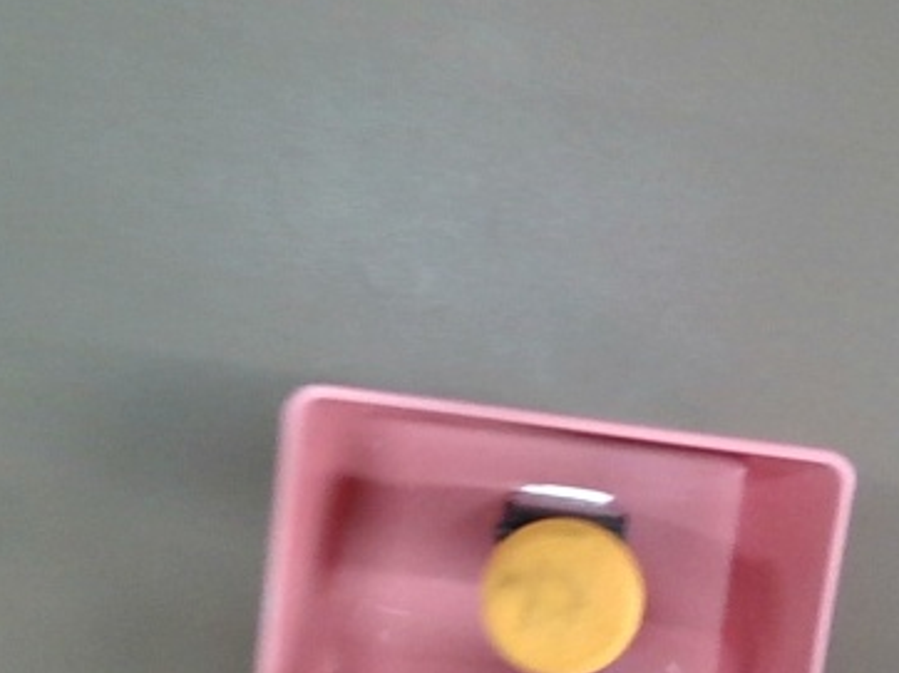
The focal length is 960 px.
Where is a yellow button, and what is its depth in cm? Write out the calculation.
Location: (562, 594)
Edges: (483, 598), (644, 598)
Size in pixels = 644 - 483 = 161 px
Physical size ~ 3.9 cm
Depth = focal length * physical size / size in pixels = 960 * 3.9 / 161 = 23.3 cm
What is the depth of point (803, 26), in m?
0.31
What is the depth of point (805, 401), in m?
0.32
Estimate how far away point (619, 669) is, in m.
0.32
